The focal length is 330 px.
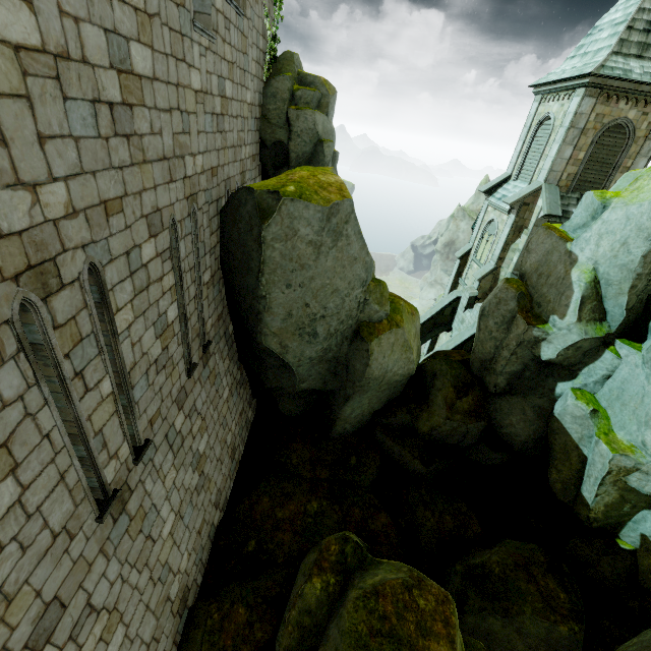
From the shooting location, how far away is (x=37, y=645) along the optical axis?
3.85m

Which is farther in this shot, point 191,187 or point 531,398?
point 531,398

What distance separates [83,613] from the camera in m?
4.54

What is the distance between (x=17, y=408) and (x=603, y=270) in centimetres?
1120

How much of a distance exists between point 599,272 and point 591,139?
46.5 feet

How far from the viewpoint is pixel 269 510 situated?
973 centimetres

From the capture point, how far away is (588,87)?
1591 centimetres

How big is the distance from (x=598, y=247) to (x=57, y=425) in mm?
11159

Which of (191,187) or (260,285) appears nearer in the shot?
(191,187)

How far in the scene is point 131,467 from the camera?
5578 mm

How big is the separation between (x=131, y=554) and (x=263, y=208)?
22.4ft

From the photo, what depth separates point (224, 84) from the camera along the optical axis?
7398 mm

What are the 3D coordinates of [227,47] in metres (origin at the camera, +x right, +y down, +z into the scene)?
(-2.19, -6.22, 7.28)

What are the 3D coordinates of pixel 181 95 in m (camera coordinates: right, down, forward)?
(-2.46, -3.93, 5.56)

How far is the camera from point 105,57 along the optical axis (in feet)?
12.2

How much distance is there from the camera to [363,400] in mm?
10852

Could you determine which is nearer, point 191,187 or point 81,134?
point 81,134

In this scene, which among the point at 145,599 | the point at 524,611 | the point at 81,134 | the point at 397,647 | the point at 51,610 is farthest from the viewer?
the point at 524,611

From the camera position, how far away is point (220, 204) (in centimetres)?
823

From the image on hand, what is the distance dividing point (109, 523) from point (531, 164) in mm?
25208

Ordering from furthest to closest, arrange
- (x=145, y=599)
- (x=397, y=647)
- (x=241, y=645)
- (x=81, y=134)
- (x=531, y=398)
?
(x=531, y=398), (x=241, y=645), (x=145, y=599), (x=397, y=647), (x=81, y=134)

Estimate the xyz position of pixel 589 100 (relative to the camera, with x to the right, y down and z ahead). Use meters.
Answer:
(13.13, -11.20, 16.19)

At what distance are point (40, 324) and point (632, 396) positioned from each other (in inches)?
443
